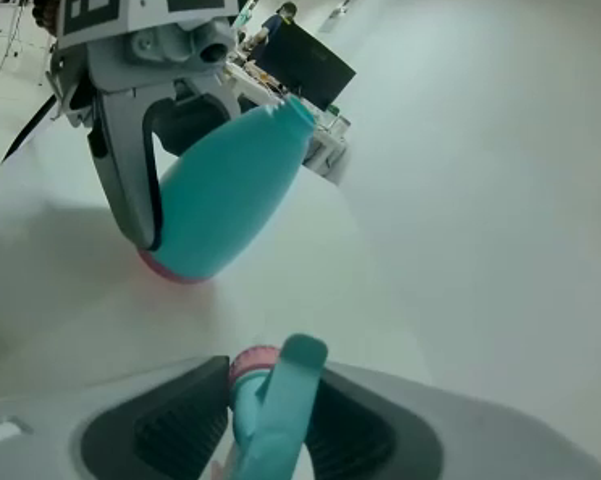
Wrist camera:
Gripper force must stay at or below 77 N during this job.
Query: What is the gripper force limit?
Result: The gripper force limit is 77 N.
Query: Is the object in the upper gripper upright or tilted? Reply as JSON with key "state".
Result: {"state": "tilted"}
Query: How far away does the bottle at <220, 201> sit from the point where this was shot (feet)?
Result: 0.4
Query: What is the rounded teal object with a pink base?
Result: A bottle
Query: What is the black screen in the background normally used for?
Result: Displaying images or video
